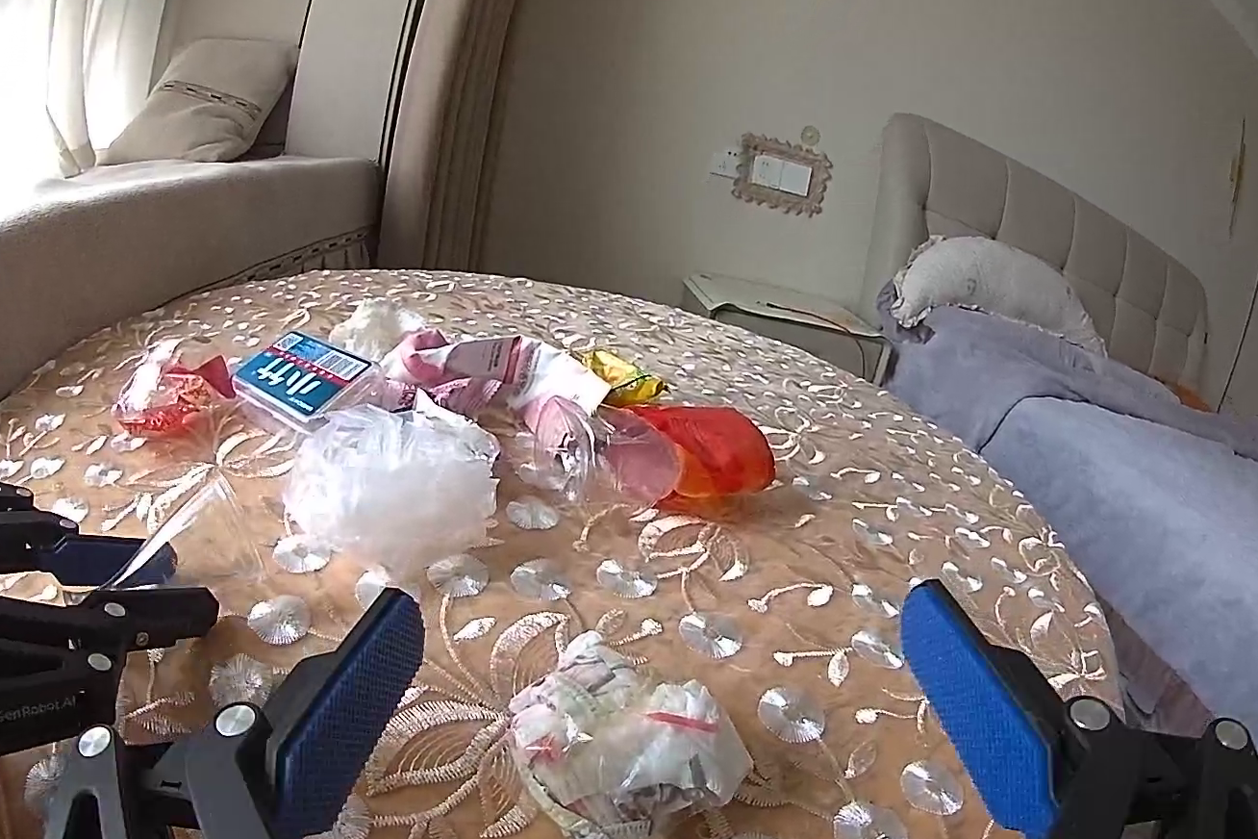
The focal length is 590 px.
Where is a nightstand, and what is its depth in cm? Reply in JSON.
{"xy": [809, 321], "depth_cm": 134.9}
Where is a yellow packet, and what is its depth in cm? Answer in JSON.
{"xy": [633, 387], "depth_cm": 35.5}
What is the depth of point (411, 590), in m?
0.20
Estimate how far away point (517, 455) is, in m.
0.31
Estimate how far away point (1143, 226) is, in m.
1.67
